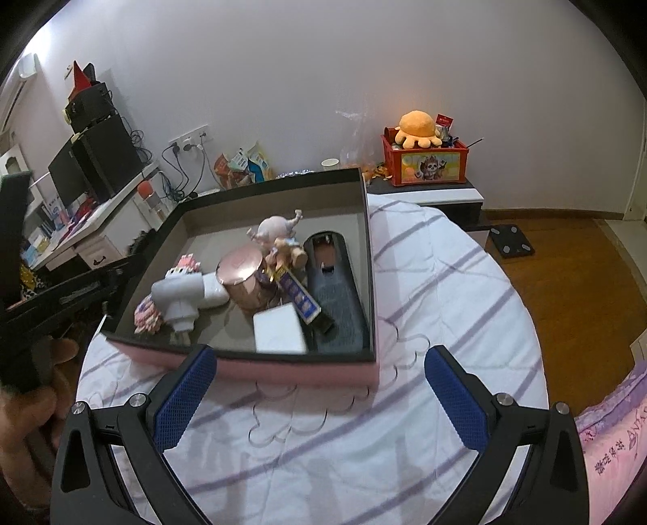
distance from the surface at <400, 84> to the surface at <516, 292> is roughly 102 centimeters
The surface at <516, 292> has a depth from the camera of 19 centimeters.
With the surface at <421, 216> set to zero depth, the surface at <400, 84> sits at 49 centimeters.
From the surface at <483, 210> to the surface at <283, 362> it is 152 centimeters.
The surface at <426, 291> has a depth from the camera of 21 centimeters.
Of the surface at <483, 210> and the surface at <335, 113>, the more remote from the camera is the surface at <483, 210>.
